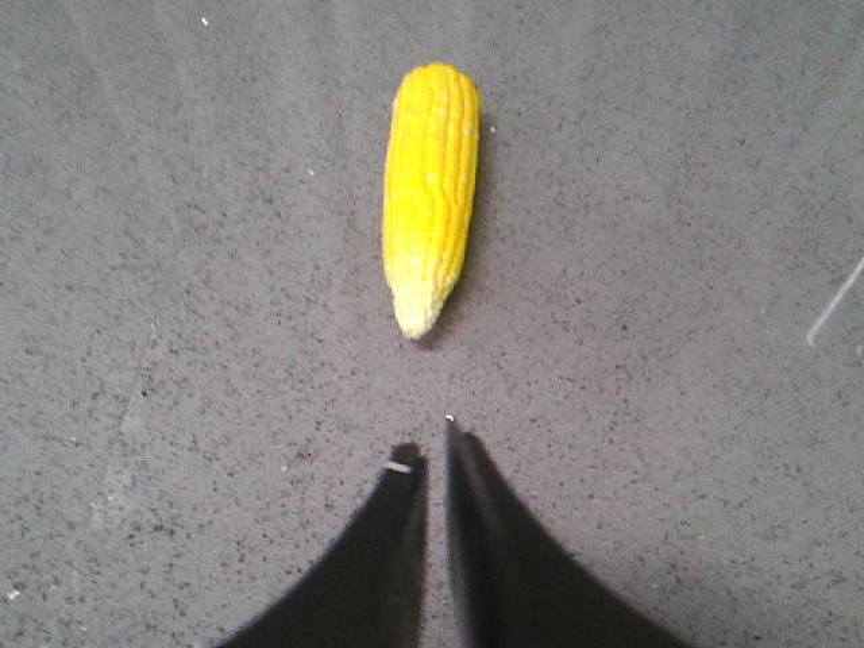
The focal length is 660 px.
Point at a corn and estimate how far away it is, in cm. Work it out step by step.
Position in the image: (429, 172)
Edge pixels: (385, 196), (471, 205)
Size in the image = √((471 - 385)² + (205 - 196)²) = 86 px
Actual size ≈ 4.5 cm
Distance from the camera = focal length × actual size / size in the image = 660 × 4.5 / 86 = 34.5 cm
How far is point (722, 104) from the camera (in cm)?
45.0
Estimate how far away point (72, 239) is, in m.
0.369
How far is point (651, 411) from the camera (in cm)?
31.1
